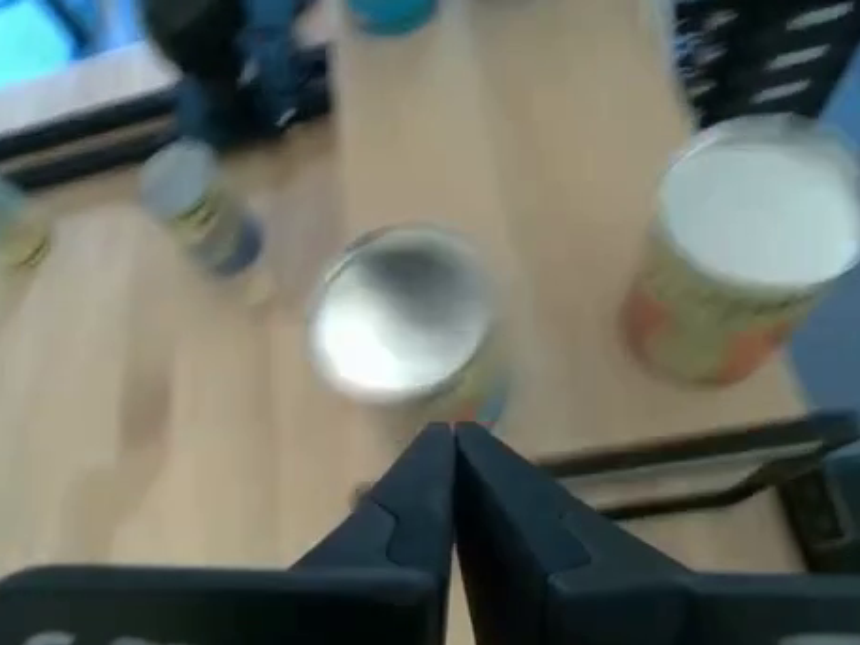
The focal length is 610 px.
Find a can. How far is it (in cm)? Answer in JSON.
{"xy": [768, 194], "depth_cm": 21.1}
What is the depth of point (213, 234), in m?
0.493
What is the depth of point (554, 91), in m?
0.360
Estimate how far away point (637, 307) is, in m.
0.264
